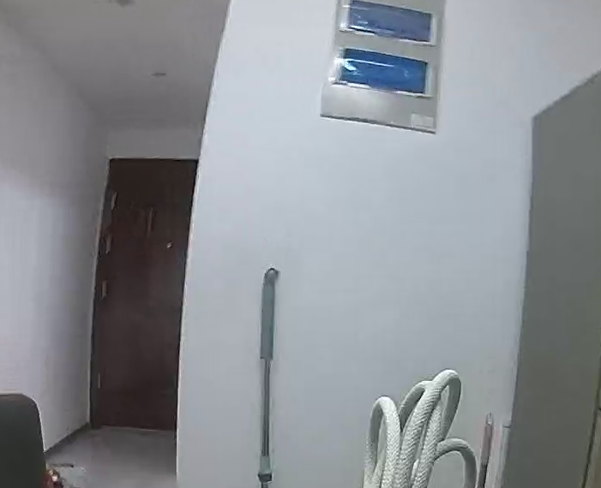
Checking: how far is the point at (x=198, y=85) from my camera right now?
A. 170 cm B. 335 cm
B
Give the depth of the point at (x=61, y=368) relative to the camera.
A. 104 cm B. 188 cm C. 342 cm D. 620 cm
C
I'm trying to figure out if the point at (x=69, y=430) or the point at (x=21, y=154) is closer to the camera. Which?
A. the point at (x=69, y=430) B. the point at (x=21, y=154)
B
depth check: the point at (x=237, y=412) vs the point at (x=87, y=485), which is farther
A. the point at (x=87, y=485) B. the point at (x=237, y=412)
A
Give me the range from the camera to the point at (x=453, y=33).
A. 715 cm B. 332 cm C. 1541 cm D. 154 cm
D
